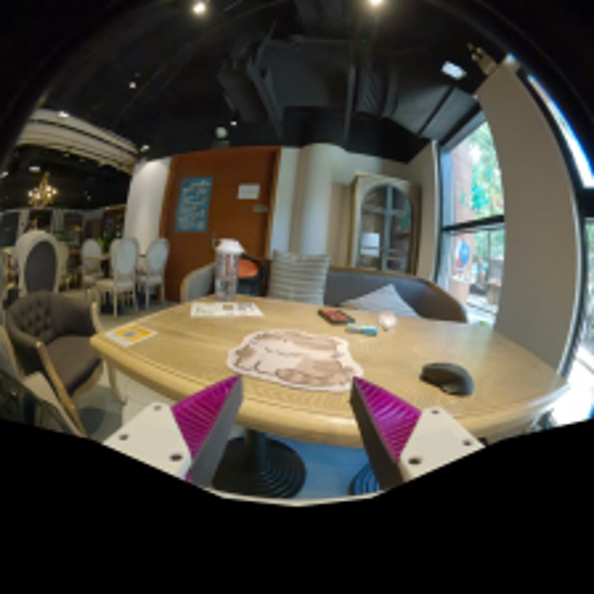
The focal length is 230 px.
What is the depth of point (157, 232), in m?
3.249
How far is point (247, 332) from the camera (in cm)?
55.0
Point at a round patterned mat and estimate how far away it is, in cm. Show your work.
Location: (293, 359)
Endpoints: (235, 348), (361, 370)
Apparent span = √((361 - 235)² + (370 - 348)²) = 128 px
Real span ≈ 24.9 cm
Depth = focal length × real span / apparent span = 230 × 24.9 / 128 = 44.7 cm
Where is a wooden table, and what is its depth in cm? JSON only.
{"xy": [160, 348], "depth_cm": 39.4}
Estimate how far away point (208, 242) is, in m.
3.206
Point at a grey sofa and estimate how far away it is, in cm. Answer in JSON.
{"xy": [372, 285], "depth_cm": 172.7}
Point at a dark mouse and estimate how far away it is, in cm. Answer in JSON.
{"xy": [446, 380], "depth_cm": 32.9}
